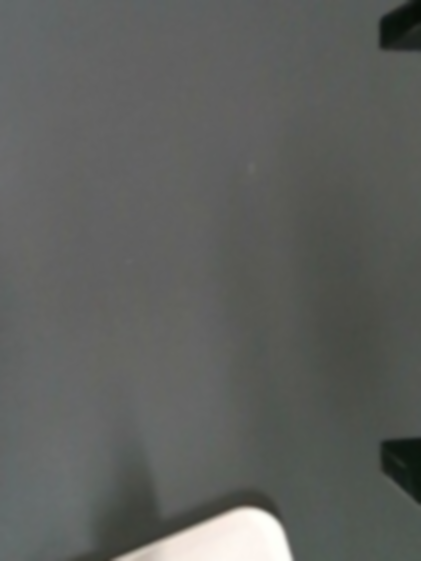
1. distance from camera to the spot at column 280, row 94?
roughly 21.3 in
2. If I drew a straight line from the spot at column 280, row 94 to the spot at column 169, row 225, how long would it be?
roughly 5.7 in
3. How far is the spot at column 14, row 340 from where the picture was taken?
roughly 20.0 in
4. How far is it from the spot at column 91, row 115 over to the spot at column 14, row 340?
roughly 7.3 in
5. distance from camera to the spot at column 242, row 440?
roughly 22.2 in
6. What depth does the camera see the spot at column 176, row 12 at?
roughly 20.1 in
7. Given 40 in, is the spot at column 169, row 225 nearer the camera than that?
yes
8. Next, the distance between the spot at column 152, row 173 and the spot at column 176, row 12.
roughly 5.2 in
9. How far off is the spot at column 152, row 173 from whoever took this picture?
roughly 20.5 in
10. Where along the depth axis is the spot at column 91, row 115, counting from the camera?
roughly 19.8 in
